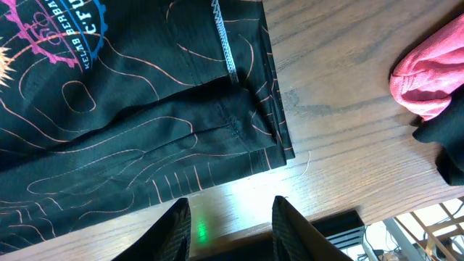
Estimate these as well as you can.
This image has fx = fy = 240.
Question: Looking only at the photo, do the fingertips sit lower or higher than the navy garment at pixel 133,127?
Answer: The fingertips are lower in the photo.

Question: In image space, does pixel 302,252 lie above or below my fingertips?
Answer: In the image, pixel 302,252 is below the fingertips.

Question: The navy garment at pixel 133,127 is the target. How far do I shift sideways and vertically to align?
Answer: Translate 5.6 cm left and 1.5 cm up.

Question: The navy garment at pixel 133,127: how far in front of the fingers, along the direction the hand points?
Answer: Approx. 5.2 cm.

